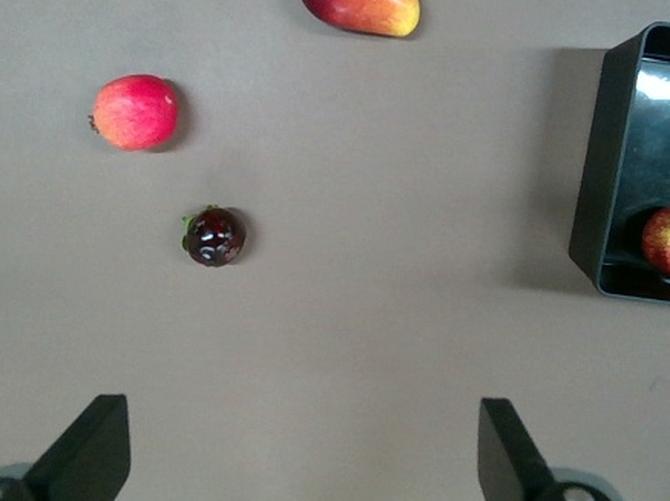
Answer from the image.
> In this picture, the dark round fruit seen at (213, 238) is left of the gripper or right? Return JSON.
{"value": "left"}
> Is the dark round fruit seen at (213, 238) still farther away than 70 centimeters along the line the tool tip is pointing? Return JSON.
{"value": false}
